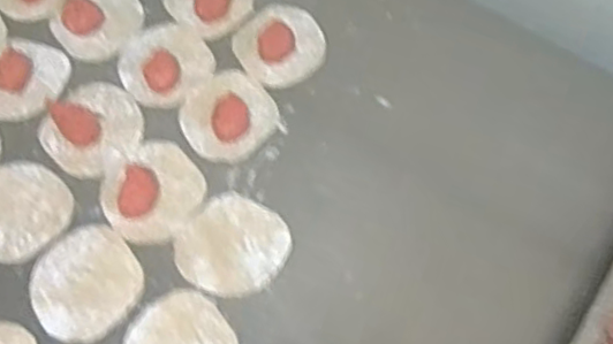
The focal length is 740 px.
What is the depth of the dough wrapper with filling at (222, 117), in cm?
65.0
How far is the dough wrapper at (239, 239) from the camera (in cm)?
59.4
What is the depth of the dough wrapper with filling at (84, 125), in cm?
64.3
